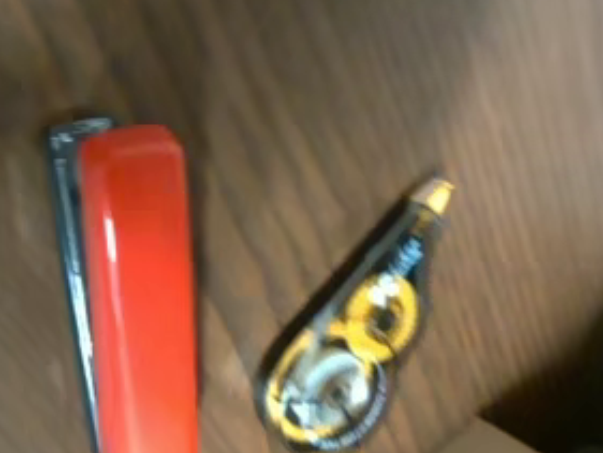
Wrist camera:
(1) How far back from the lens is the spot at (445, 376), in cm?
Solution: about 26.9 centimetres
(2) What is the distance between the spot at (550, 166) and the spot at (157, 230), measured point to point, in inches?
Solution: about 7.1 inches
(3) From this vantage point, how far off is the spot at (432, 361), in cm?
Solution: about 26.3 centimetres
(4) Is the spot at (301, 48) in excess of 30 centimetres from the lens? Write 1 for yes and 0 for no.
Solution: 0
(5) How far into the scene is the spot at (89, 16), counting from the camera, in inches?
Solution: about 6.3 inches
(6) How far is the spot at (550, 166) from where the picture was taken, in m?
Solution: about 0.271 metres
